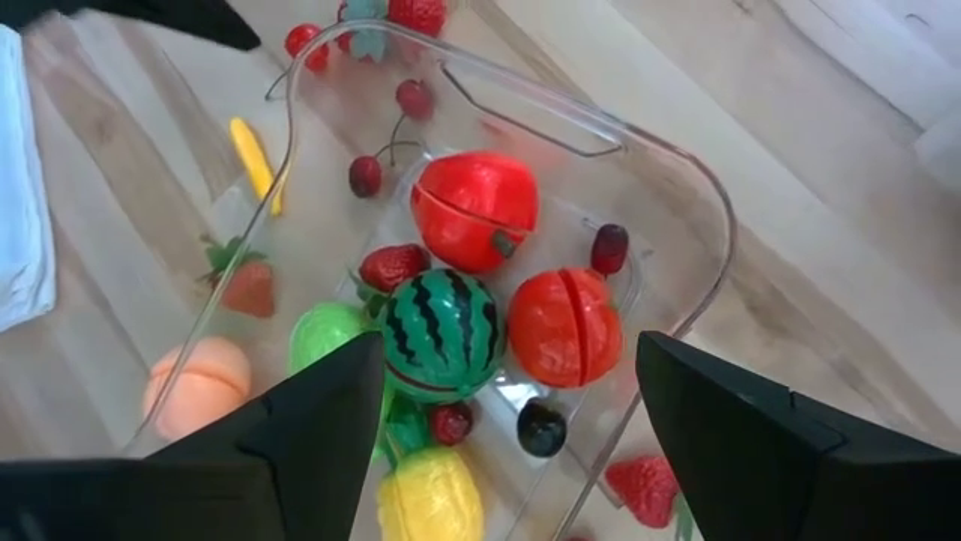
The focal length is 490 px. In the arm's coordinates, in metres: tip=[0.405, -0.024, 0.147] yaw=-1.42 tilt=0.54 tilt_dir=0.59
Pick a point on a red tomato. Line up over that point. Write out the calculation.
Red tomato: at (566, 326)
Spot straight below the gripper: (561, 342)
Offset right in the picture ≈ 0.002 m
Offset up in the picture ≈ 0.007 m
Picture right, in the arm's axes = (cos(yaw), sin(yaw)) = (cos(-1.42), sin(-1.42)) = (0.150, -0.989)
Picture up, in the arm's axes = (-sin(yaw), cos(yaw)) = (0.989, 0.150)
Move = offset right × picture right + offset up × picture up = 0.002 × (0.150, -0.989) + 0.007 × (0.989, 0.150) = (0.007, -0.001) m
Goal = tip + move = (0.405, -0.024) + (0.007, -0.001) = (0.412, -0.025) m
Distance to move = √(0.007² + (-0.001)²) = 0.007 m
Already lined up (within 0.02 m)? 0.007 < 0.02, so yes
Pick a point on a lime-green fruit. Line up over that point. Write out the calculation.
Lime-green fruit: at (326, 337)
Spot straight below the gripper: (561, 342)
Offset right in the picture ≈ -0.110 m
Offset up in the picture ≈ 0.002 m
Picture right, in the arm's axes = (cos(yaw), sin(yaw)) = (cos(-1.42), sin(-1.42)) = (0.150, -0.989)
Picture up, in the arm's axes = (-sin(yaw), cos(yaw)) = (0.989, 0.150)
Move = offset right × picture right + offset up × picture up = -0.110 × (0.150, -0.989) + 0.002 × (0.989, 0.150) = (-0.015, 0.109) m
Goal = tip + move = (0.405, -0.024) + (-0.015, 0.109) = (0.390, 0.085) m
Distance to move = √((-0.015)² + 0.109²) = 0.110 m
Already lined up (within 0.02 m)? 0.110 ≥ 0.02, so no
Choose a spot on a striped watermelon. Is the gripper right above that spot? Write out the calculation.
Striped watermelon: at (440, 334)
Spot straight below the gripper: (561, 342)
Offset right in the picture ≈ -0.050 m
Offset up in the picture ≈ 0.004 m
Picture right, in the arm's axes = (cos(yaw), sin(yaw)) = (cos(-1.42), sin(-1.42)) = (0.150, -0.989)
Picture up, in the arm's axes = (-sin(yaw), cos(yaw)) = (0.989, 0.150)
Move = offset right × picture right + offset up × picture up = -0.050 × (0.150, -0.989) + 0.004 × (0.989, 0.150) = (-0.004, 0.050) m
Goal = tip + move = (0.405, -0.024) + (-0.004, 0.050) = (0.401, 0.026) m
Distance to move = √((-0.004)² + 0.050²) = 0.050 m
Lined up (within 0.02 m)? 0.050 ≥ 0.02, so no
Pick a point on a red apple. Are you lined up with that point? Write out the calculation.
Red apple: at (473, 211)
Spot straight below the gripper: (561, 342)
Offset right in the picture ≈ -0.038 m
Offset up in the picture ≈ 0.057 m
Picture right, in the arm's axes = (cos(yaw), sin(yaw)) = (cos(-1.42), sin(-1.42)) = (0.150, -0.989)
Picture up, in the arm's axes = (-sin(yaw), cos(yaw)) = (0.989, 0.150)
Move = offset right × picture right + offset up × picture up = -0.038 × (0.150, -0.989) + 0.057 × (0.989, 0.150) = (0.051, 0.046) m
Goal = tip + move = (0.405, -0.024) + (0.051, 0.046) = (0.456, 0.022) m
Distance to move = √(0.051² + 0.046²) = 0.069 m
Lined up (within 0.02 m)? 0.069 ≥ 0.02, so no
